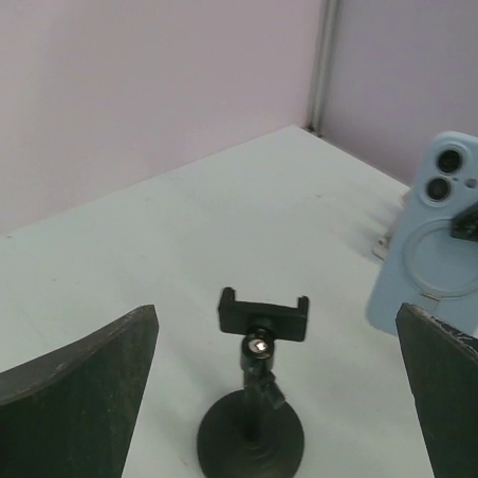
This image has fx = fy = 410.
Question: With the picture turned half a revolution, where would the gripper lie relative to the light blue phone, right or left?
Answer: right

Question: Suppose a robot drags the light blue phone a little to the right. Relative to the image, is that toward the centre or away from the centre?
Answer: away from the centre

